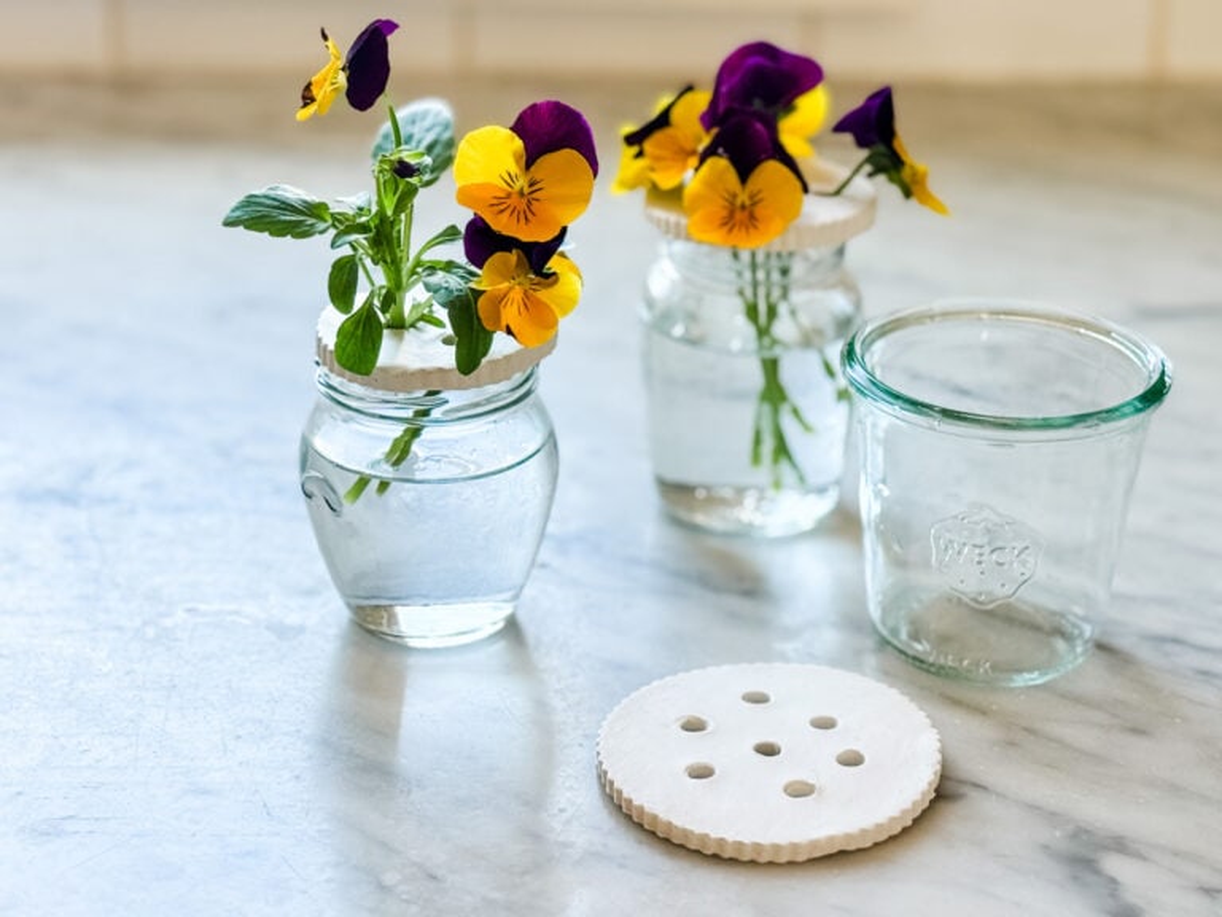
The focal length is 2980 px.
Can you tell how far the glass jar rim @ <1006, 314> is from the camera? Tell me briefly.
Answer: Depth: 93.1 cm.
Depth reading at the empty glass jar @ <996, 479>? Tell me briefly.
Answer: 88.0 cm.
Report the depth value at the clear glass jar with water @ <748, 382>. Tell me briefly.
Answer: Roughly 96.1 cm from the viewpoint.
